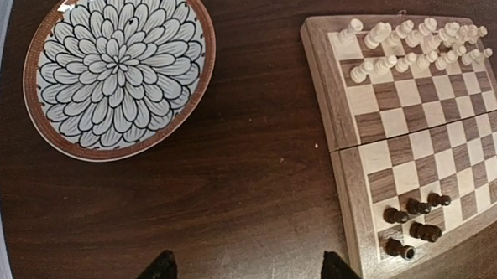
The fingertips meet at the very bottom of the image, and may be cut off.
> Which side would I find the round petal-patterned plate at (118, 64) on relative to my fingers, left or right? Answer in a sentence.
For alignment with the round petal-patterned plate at (118, 64), the direction of travel is left.
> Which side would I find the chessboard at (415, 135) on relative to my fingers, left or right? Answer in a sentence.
For alignment with the chessboard at (415, 135), the direction of travel is right.
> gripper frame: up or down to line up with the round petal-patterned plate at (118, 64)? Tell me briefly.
Move up.
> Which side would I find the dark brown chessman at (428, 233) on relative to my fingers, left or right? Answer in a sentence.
For alignment with the dark brown chessman at (428, 233), the direction of travel is right.
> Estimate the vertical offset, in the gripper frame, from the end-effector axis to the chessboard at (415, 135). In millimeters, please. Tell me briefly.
Move the gripper 37 mm down.
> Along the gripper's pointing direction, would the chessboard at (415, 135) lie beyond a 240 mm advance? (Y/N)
N
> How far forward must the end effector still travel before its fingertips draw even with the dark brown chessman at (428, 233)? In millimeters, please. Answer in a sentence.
Looking down the gripper's axis, the fingertips are behind the dark brown chessman at (428, 233) by 91 mm.
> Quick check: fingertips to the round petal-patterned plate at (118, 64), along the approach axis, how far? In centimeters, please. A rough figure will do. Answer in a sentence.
The fingertips would draw even with the round petal-patterned plate at (118, 64) after a forward move of 21 cm.
